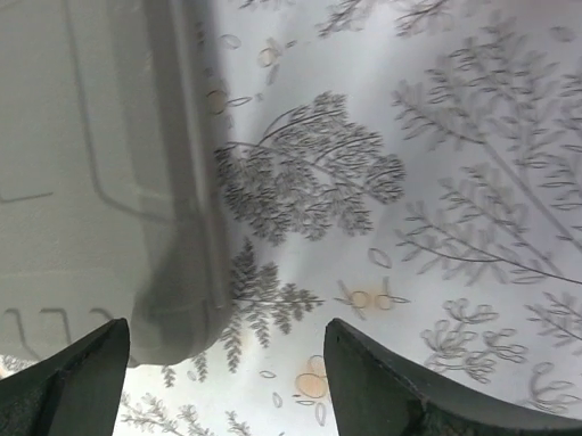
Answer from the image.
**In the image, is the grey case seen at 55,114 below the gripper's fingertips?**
No.

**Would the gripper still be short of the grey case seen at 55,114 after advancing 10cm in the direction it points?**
No.

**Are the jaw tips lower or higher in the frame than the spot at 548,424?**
Higher.

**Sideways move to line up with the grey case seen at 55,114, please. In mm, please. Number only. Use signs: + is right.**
-58

